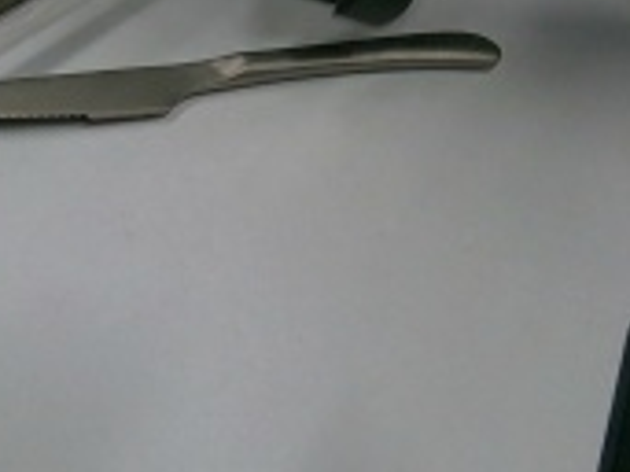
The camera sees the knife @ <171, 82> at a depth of 25.5 cm.
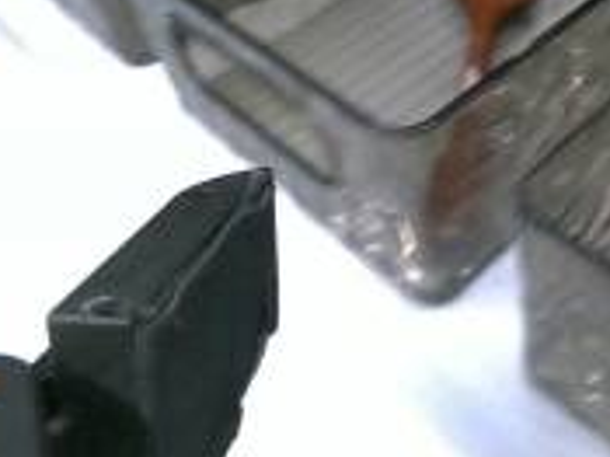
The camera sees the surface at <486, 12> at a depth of 29.7 cm.
